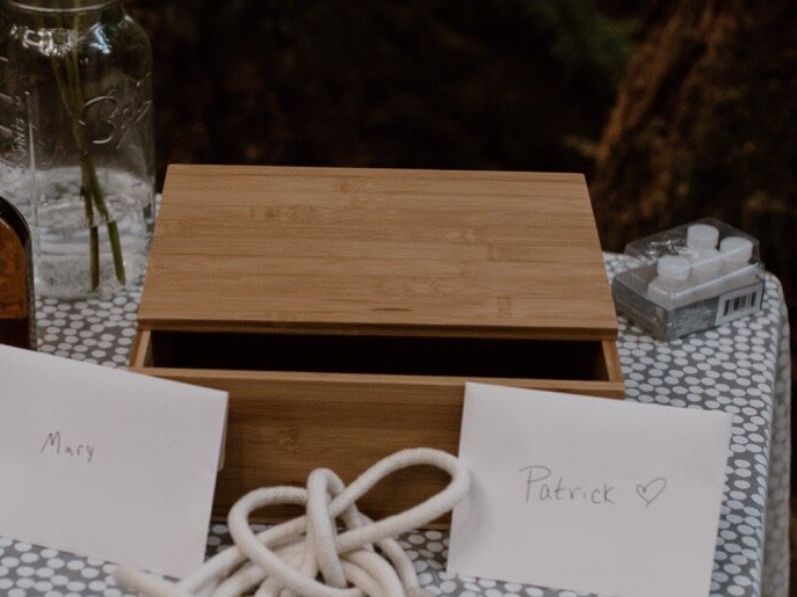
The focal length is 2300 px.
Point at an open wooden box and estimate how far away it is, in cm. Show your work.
Pixel: (369, 311)
Endpoints: (139, 325), (609, 290)
Size in the image = sqrt((609 - 139)^2 + (325 - 290)^2) = 471 px
Actual size ≈ 27.0 cm
Distance from the camera = focal length * actual size / size in the image = 2300 * 27.0 / 471 = 131.8 cm
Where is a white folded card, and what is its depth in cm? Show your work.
Pixel: (588, 493)
Endpoints: (463, 461), (717, 514)
Size in the image = sqrt((717 - 463)^2 + (514 - 461)^2) = 259 px
Actual size ≈ 14.1 cm
Distance from the camera = focal length * actual size / size in the image = 2300 * 14.1 / 259 = 125.2 cm
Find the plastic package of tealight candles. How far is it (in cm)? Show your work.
Pixel: (689, 279)
Endpoints: (613, 298), (761, 262)
Size in the image = sqrt((761 - 613)^2 + (298 - 262)^2) = 152 px
Actual size ≈ 9.8 cm
Distance from the camera = focal length * actual size / size in the image = 2300 * 9.8 / 152 = 148.3 cm
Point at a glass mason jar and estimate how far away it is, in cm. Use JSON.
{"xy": [72, 124], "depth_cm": 141.6}
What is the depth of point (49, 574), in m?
1.257
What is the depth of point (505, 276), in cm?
131.0
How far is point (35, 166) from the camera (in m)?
1.450
